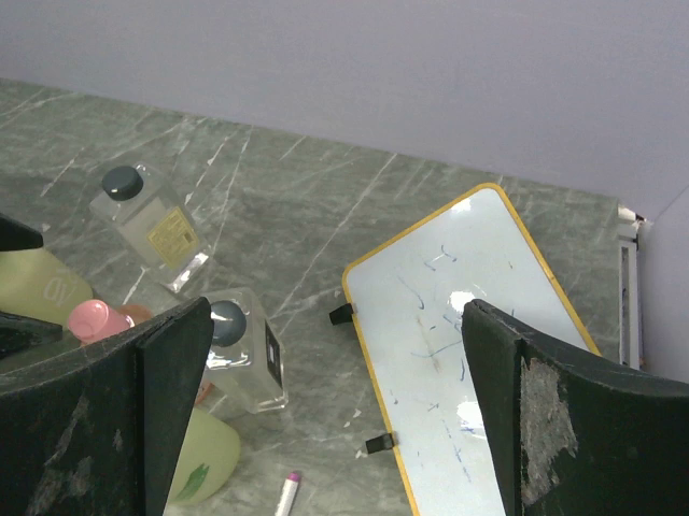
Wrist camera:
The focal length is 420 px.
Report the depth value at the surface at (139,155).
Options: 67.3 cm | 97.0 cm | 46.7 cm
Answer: 67.3 cm
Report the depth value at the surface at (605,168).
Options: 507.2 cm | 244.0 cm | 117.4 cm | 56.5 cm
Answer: 56.5 cm
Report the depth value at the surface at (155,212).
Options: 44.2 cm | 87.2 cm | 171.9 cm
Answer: 44.2 cm
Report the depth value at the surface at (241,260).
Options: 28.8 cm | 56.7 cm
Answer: 56.7 cm
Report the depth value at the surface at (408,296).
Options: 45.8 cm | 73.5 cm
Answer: 45.8 cm
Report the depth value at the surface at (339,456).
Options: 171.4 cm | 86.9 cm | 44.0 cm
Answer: 44.0 cm
